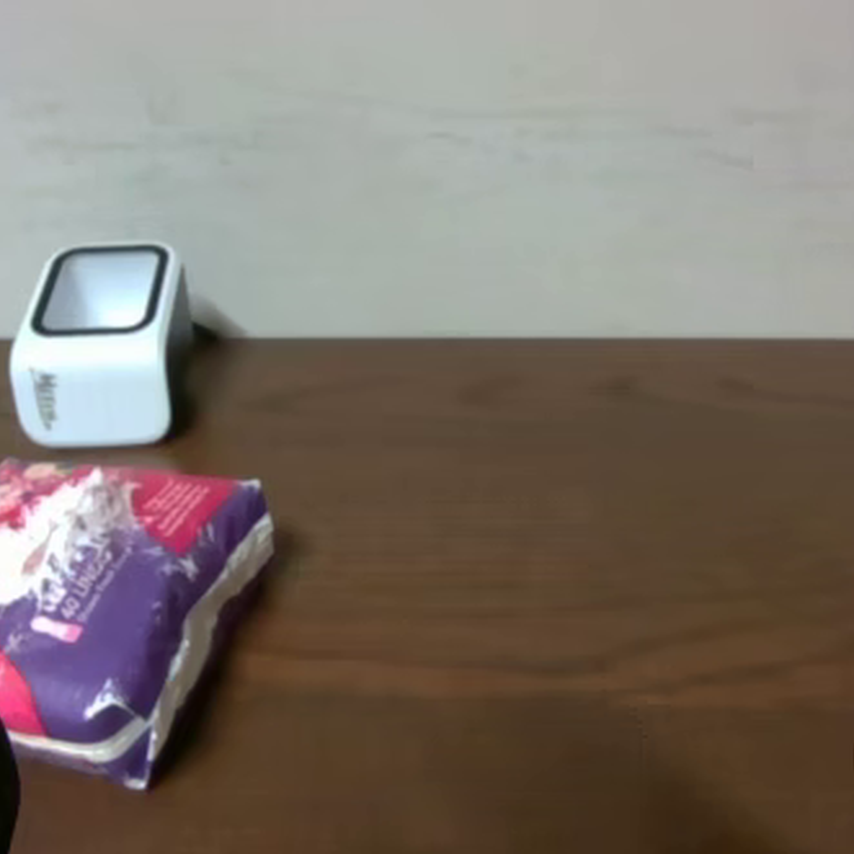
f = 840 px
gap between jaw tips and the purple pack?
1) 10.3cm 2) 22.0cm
2
